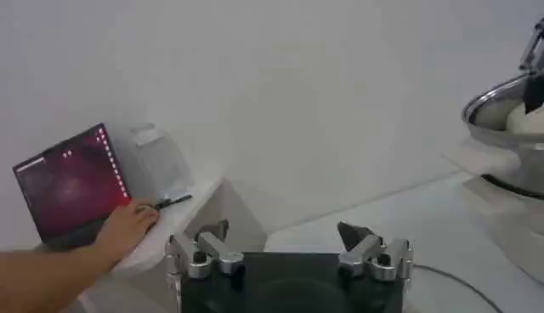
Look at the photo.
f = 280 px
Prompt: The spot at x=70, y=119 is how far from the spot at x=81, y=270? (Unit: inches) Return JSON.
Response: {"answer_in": 21.7}

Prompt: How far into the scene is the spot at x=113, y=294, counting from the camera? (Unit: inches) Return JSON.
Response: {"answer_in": 36.2}

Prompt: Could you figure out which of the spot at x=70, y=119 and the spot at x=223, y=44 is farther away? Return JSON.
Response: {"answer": "spot at x=70, y=119"}

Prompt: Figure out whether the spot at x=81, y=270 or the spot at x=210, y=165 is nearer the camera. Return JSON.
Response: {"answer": "spot at x=81, y=270"}

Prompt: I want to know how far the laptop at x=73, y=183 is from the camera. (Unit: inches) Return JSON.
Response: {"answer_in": 30.7}

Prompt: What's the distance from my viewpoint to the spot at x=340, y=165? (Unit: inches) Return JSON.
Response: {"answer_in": 27.6}

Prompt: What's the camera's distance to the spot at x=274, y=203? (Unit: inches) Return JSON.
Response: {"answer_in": 30.1}

